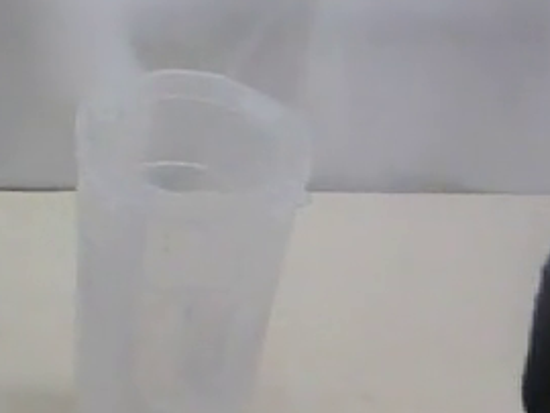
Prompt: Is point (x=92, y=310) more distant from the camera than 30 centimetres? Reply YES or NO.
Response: YES

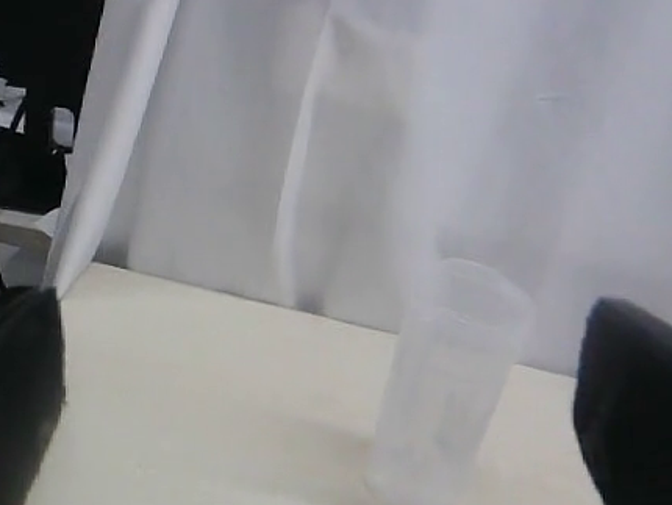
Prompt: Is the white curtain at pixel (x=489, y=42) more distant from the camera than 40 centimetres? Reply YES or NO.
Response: YES

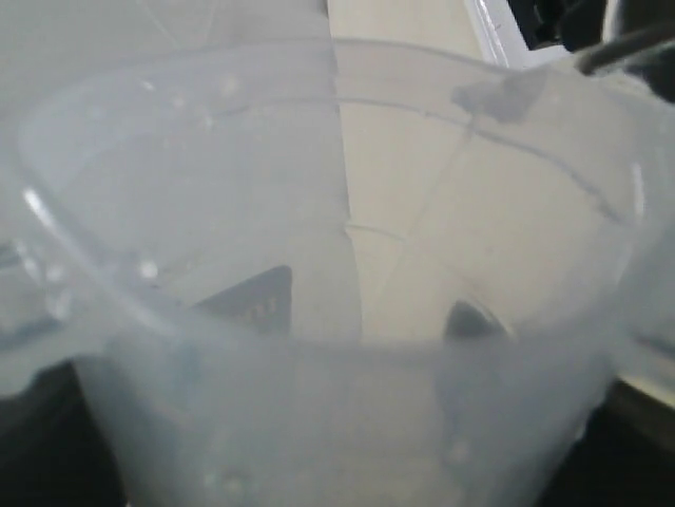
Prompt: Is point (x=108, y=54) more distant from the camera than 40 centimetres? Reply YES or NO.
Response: YES

